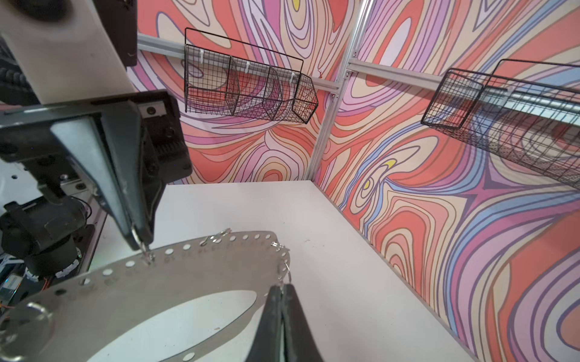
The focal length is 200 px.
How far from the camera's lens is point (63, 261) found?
356mm

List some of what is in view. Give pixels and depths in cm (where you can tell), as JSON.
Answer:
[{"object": "table", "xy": [251, 207], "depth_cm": 67.0}, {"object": "small ring", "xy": [146, 253]}]

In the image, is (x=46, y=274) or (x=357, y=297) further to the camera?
(x=357, y=297)

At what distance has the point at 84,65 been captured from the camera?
121mm

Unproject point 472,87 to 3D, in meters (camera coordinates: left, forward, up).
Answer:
(-0.414, 0.429, 0.186)

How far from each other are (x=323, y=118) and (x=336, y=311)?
0.66m

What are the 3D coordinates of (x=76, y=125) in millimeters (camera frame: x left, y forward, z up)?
(117, 117, 30)

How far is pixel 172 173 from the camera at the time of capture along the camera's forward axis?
0.18m

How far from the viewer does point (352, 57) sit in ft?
2.41

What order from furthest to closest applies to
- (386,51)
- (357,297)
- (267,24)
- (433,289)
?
(386,51) > (267,24) > (433,289) > (357,297)

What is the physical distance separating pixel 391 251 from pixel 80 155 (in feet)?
2.37

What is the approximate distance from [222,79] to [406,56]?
54.2 centimetres

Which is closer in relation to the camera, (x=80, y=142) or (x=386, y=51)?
(x=80, y=142)

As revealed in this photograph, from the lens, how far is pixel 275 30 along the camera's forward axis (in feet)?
2.01

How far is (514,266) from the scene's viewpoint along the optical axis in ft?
1.33

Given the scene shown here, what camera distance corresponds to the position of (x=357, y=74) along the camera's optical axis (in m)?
0.74

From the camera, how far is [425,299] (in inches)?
21.22

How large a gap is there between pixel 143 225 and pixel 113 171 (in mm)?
34
